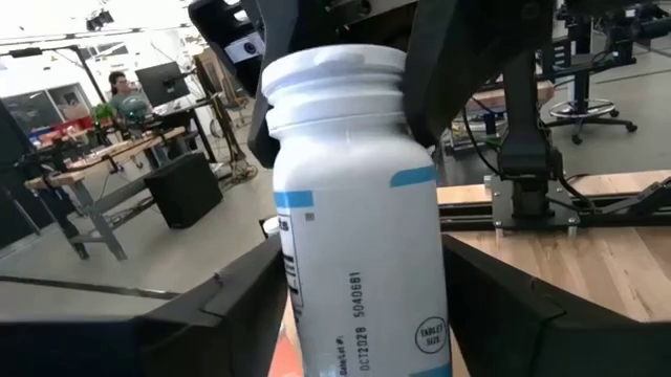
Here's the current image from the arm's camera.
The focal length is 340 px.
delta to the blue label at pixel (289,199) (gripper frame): Left 21 mm, up 27 mm, back 24 mm
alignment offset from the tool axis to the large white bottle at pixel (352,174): Left 7 mm, up 33 mm
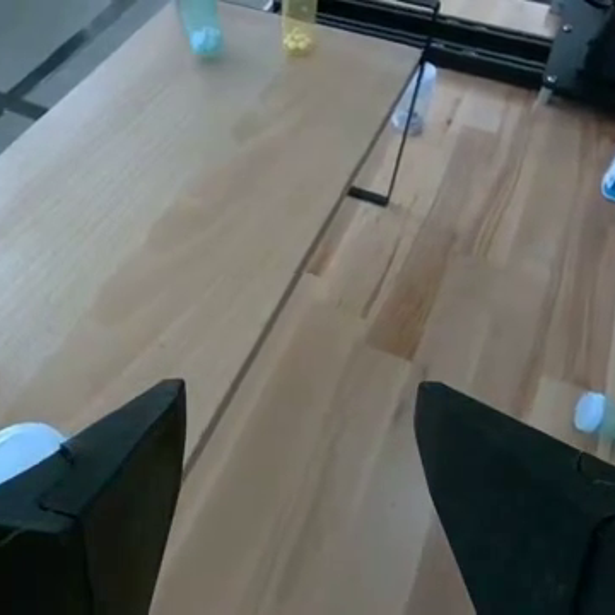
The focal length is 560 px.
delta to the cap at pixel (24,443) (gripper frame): Left 80 mm, down 36 mm, forward 43 mm
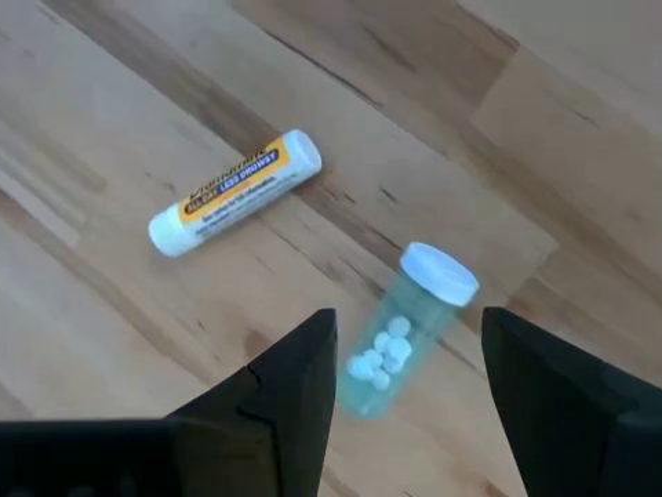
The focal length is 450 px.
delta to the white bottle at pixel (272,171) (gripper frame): Left 46 mm, up 26 mm, forward 61 mm
